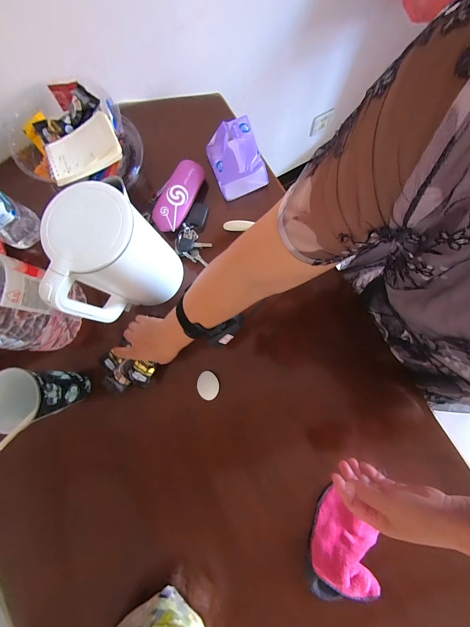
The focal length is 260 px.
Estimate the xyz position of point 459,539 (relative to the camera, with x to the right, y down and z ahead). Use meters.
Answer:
(0.241, 0.242, 0.281)

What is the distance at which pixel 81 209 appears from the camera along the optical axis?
35.6cm

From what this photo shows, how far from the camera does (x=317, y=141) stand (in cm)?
111.5

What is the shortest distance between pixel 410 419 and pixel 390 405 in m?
0.052

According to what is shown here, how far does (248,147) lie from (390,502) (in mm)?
615

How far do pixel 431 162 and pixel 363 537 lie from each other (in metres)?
0.559

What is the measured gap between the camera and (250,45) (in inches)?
29.23

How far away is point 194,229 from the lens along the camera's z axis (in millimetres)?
575

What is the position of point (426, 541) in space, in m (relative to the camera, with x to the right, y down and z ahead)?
(0.215, 0.256, 0.294)

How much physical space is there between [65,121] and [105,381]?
0.521m

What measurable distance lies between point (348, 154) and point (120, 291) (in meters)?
0.395

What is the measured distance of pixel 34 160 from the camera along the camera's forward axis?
56.4 cm

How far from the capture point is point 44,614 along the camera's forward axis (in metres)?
0.464

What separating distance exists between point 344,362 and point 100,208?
705mm

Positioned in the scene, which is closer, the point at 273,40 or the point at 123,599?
the point at 123,599

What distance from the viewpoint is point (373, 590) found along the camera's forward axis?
1.414ft

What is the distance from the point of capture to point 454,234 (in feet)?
0.479

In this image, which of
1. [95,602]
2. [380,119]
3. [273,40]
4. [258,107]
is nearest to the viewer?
[380,119]

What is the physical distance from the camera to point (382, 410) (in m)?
0.682

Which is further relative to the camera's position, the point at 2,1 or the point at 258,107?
the point at 258,107

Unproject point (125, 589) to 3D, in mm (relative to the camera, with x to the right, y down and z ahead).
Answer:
(-215, 543, 514)

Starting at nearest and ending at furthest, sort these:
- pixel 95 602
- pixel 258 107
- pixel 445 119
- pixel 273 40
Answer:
pixel 445 119 → pixel 95 602 → pixel 273 40 → pixel 258 107

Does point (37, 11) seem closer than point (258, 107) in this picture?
Yes
